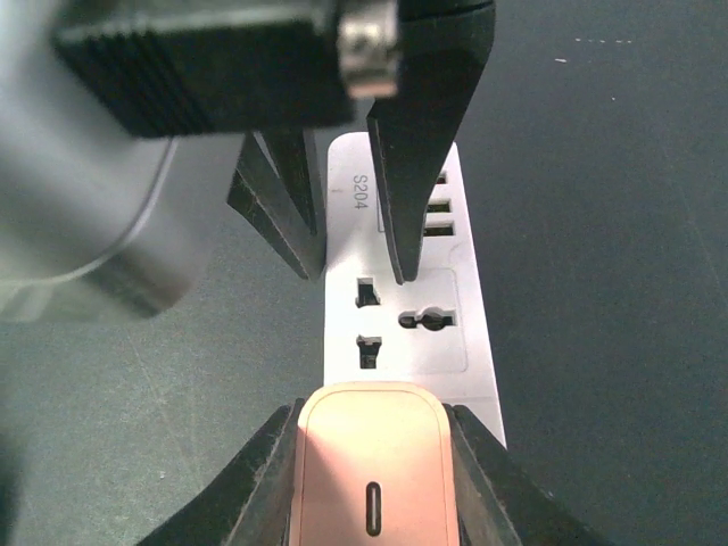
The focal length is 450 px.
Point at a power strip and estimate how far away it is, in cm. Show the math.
Location: (418, 332)
Edges: (325, 288), (480, 288)
Size in pixels = 480 - 325 = 155 px
True size ~ 4.9 cm
Depth = focal length * true size / size in pixels = 450 * 4.9 / 155 = 14.2 cm
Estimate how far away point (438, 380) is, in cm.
12.6
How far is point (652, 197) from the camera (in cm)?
19.0
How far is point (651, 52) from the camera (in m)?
0.233
